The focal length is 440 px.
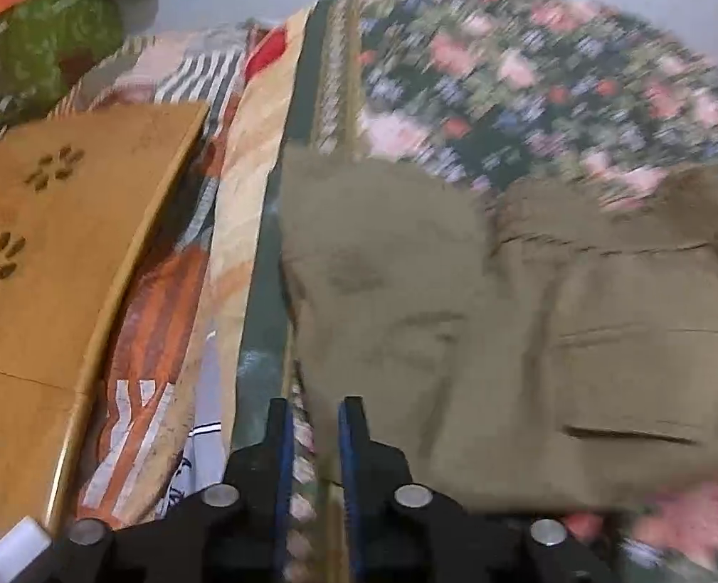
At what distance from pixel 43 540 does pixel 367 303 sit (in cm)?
23.6

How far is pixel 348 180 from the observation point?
0.782 ft

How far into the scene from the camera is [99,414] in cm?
26.8

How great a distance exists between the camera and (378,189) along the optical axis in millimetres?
239

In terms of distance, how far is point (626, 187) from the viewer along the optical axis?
1.159 feet

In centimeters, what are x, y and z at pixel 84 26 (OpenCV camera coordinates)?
(-74.3, -75.7, 87.4)

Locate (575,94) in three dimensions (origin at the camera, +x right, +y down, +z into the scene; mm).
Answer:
(226, -201, 378)

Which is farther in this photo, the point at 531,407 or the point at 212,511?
the point at 531,407

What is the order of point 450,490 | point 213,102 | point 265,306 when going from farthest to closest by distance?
point 213,102 > point 265,306 > point 450,490

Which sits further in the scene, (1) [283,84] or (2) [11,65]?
(2) [11,65]

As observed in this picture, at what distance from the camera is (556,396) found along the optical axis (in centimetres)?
17.4

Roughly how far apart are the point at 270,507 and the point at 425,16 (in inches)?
18.66

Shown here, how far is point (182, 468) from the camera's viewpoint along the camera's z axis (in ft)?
0.811

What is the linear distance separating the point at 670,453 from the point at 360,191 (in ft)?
0.664

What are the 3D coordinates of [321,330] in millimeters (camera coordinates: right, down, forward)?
(-17, 18, 205)

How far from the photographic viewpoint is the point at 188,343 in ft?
1.017

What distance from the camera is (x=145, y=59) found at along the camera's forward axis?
58.6 cm

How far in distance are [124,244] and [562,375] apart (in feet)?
1.059

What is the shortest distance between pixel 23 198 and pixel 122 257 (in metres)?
0.184

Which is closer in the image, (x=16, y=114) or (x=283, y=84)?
(x=283, y=84)

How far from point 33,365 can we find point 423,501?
0.304 metres

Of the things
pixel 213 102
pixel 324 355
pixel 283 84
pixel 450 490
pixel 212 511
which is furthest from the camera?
pixel 213 102

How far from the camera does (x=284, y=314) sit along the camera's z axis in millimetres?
236
